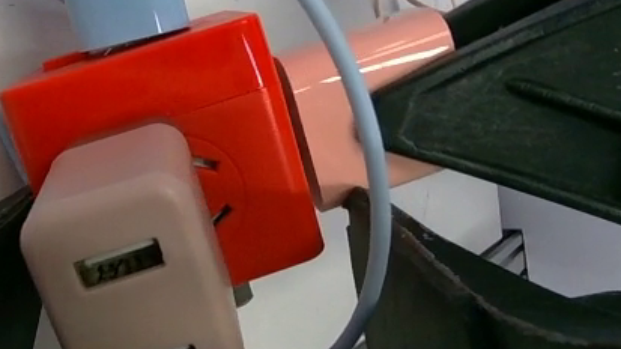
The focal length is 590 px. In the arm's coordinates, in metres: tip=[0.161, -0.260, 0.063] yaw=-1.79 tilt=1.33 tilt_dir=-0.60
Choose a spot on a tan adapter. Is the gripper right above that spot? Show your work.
Tan adapter: pixel (119, 244)
Spot straight below the gripper: (205, 198)
Offset right in the picture: about -0.050 m
Offset up in the picture: about -0.014 m
Picture right, in the arm's axes = (cos(yaw), sin(yaw)) = (cos(-1.79), sin(-1.79)) = (-0.217, -0.976)
Picture up, in the arm's axes = (-sin(yaw), cos(yaw)) = (0.976, -0.217)
Move = offset right * picture right + offset up * picture up = -0.050 * (-0.217, -0.976) + (-0.014) * (0.976, -0.217) = (-0.003, 0.052) m
New position = tip + move = (0.161, -0.260) + (-0.003, 0.052) = (0.158, -0.208) m
Length of the move = sqrt((-0.003)^2 + 0.052^2) = 0.052 m
Lined up (within 0.02 m)? 0.052 >= 0.02, so no
